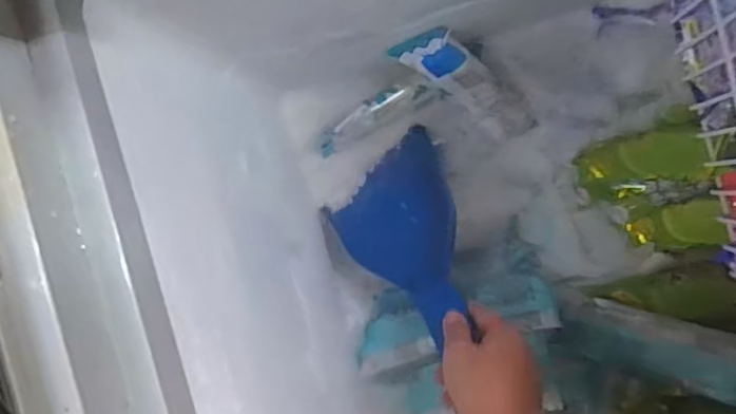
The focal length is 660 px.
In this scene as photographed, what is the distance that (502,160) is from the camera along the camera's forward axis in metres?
0.62

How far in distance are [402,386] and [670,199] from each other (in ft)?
0.98

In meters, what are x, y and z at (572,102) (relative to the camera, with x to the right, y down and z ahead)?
(0.185, -0.094, 0.599)

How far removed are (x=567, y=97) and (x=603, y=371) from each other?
24.8 cm

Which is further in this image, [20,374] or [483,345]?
[483,345]

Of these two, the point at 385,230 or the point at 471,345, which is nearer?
the point at 471,345

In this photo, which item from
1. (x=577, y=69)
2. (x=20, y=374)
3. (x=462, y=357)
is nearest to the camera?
(x=20, y=374)

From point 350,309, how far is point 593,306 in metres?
0.22

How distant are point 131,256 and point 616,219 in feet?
1.57

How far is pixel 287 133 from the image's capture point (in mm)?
595

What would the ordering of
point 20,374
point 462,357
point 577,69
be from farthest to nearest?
point 577,69, point 462,357, point 20,374

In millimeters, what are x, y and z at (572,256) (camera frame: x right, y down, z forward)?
(192, 46, 620)

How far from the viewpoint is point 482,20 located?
543mm

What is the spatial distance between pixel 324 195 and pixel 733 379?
38.0cm

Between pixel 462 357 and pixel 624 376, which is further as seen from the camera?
pixel 624 376

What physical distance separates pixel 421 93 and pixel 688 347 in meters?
0.32

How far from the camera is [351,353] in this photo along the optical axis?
0.63 m

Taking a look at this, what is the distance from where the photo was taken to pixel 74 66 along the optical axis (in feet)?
0.78

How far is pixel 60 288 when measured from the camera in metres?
0.24

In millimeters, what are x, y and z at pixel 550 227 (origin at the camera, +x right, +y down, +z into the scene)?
(173, 19, 624)

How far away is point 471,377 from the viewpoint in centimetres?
48.9

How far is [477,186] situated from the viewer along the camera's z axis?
2.054 ft

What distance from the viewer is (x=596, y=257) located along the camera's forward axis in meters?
0.61
